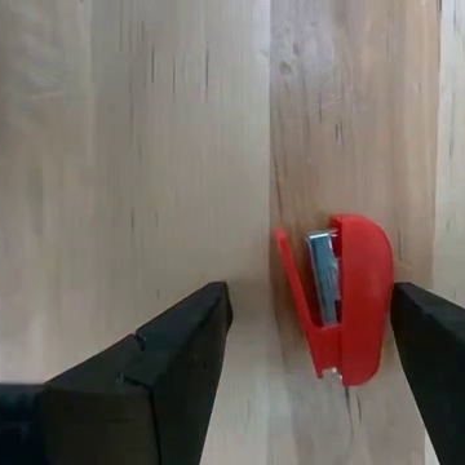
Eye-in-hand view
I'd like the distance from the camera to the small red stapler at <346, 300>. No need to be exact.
0.10 meters
